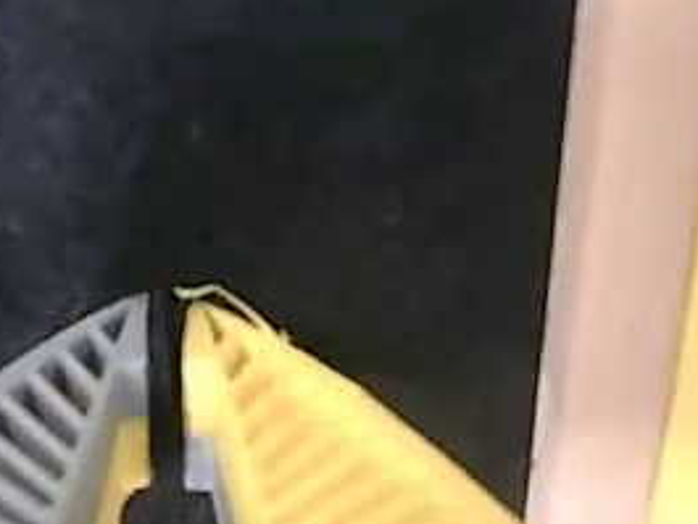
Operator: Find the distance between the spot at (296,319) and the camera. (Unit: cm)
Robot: ~12.0 cm
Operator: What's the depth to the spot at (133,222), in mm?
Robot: ~113 mm
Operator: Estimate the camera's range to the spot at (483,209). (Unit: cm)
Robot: ~11.4 cm
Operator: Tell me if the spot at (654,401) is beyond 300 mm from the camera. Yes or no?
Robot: No
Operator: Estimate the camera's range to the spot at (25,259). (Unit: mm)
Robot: ~115 mm
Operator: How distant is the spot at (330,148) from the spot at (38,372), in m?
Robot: ~0.034 m
